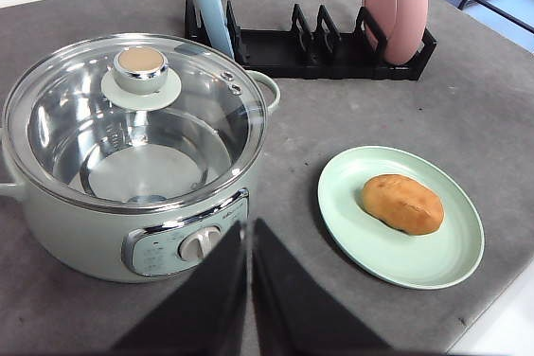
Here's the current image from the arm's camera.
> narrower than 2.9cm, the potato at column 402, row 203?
nope
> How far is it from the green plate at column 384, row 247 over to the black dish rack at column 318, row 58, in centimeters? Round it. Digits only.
34
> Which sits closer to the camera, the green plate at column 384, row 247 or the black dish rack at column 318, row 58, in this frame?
green plate
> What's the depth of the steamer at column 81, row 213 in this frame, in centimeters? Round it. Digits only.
34
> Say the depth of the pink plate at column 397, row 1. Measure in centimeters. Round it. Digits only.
65
